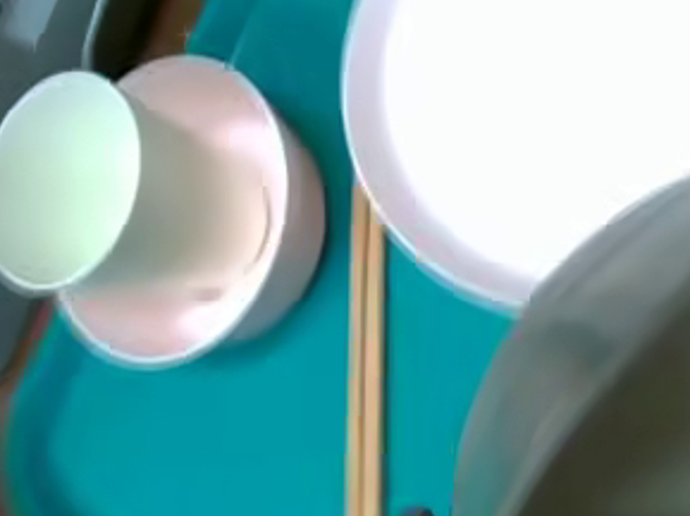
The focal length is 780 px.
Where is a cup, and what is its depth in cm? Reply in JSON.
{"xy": [122, 204], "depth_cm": 25.0}
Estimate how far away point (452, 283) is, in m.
0.279
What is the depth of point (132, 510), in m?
0.345
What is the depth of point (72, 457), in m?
0.362
